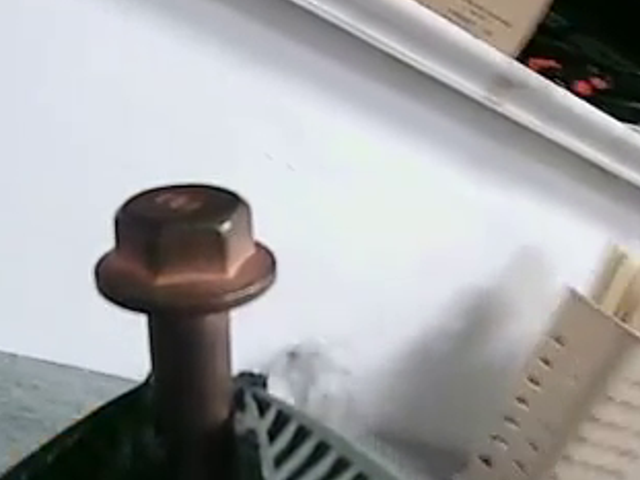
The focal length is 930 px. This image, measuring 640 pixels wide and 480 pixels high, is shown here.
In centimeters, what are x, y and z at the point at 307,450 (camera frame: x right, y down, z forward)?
(-0.1, 2.4, 10.7)

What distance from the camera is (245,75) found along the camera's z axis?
1.683 ft

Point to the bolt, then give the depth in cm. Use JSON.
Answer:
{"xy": [186, 353], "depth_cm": 11.1}

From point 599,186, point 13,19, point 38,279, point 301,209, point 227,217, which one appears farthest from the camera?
point 599,186

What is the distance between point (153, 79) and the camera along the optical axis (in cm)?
48.7

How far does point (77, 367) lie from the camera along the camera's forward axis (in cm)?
53.8

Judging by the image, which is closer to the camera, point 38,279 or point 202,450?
point 202,450

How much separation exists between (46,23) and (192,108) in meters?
0.093

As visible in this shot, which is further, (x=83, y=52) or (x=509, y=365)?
(x=509, y=365)

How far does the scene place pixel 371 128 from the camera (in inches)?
22.40

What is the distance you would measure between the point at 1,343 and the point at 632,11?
2.130 feet

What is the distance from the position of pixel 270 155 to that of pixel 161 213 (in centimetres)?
44.1

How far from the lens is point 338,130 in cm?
55.8

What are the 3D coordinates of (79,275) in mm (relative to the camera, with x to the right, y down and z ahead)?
(-137, 20, 516)

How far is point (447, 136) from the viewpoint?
1.966 ft

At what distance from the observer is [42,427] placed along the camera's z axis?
17.91 inches

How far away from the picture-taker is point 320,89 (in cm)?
53.9
